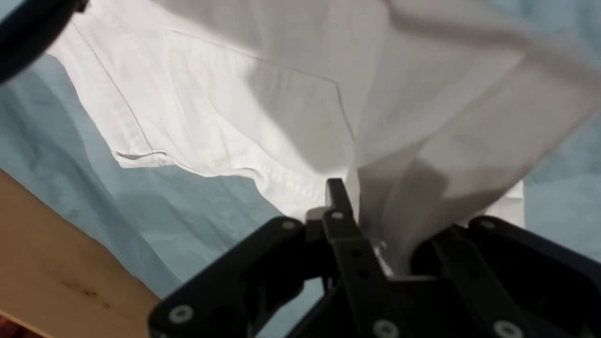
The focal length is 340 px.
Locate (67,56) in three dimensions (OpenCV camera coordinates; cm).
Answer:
(-20.4, -9.8, 29.9)

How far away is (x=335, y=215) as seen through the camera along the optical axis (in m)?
0.13

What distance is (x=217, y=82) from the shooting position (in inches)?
11.34

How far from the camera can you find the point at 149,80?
304 mm

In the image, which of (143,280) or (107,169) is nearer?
(107,169)

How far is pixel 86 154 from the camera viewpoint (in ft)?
1.40

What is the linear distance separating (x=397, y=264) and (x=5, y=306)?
1.797 ft

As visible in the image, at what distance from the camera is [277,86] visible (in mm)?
278

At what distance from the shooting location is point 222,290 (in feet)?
0.29

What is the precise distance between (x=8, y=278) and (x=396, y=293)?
21.83 inches

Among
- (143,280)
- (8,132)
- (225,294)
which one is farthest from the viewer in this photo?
(143,280)

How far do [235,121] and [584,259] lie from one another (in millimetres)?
263

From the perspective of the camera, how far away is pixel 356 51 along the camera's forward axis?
0.24 meters

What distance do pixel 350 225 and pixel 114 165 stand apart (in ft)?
1.32

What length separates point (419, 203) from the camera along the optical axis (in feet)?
0.41

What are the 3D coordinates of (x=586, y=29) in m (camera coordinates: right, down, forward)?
(0.173, -0.086, 0.211)

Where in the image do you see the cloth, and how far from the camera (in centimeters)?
(211, 94), 29.7 centimeters

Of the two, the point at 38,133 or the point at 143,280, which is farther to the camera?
the point at 143,280
